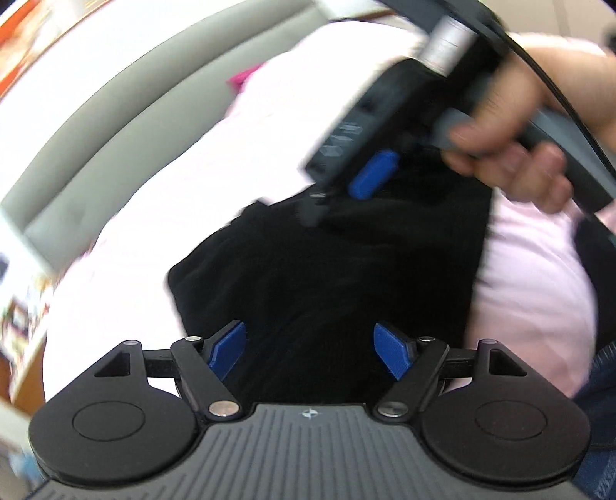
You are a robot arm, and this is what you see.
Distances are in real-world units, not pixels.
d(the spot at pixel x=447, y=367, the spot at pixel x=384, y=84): 12.8 centimeters
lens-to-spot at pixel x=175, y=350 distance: 8.6 centimeters
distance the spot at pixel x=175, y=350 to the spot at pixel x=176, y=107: 117.7 centimeters
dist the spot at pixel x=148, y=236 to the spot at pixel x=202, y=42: 93.5 centimeters
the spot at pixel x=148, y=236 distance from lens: 60.1 centimeters
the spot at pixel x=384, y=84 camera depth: 11.9 centimeters
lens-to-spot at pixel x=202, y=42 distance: 92.0 centimeters
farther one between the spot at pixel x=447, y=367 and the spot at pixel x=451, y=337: the spot at pixel x=451, y=337
